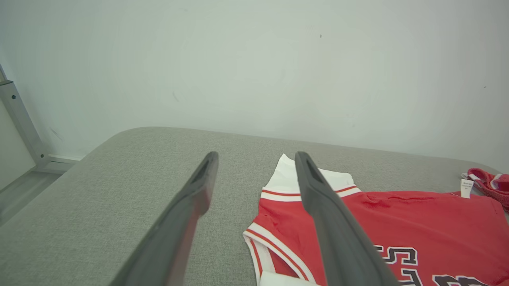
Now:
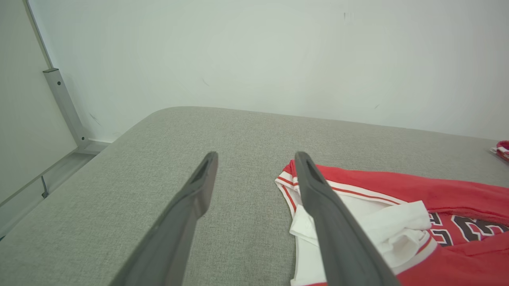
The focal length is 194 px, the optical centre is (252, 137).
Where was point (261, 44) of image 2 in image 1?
[235, 60]
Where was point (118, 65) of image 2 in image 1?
[80, 77]
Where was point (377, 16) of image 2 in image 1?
[353, 36]
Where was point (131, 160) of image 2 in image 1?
[79, 201]
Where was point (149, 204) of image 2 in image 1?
[92, 263]
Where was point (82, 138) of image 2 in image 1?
[41, 155]
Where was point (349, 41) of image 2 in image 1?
[325, 60]
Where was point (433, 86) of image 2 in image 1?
[406, 105]
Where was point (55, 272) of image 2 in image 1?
out of view
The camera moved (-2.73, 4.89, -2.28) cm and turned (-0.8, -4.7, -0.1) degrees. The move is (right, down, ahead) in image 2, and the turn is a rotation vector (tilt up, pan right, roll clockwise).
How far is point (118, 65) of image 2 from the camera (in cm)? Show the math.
In image 1: (80, 77)
Lens distortion: too large to triangulate
Depth by eye: about 61.2 cm
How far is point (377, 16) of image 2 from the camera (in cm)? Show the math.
In image 1: (353, 36)
Lens distortion: too large to triangulate
Depth by eye: about 49.0 cm
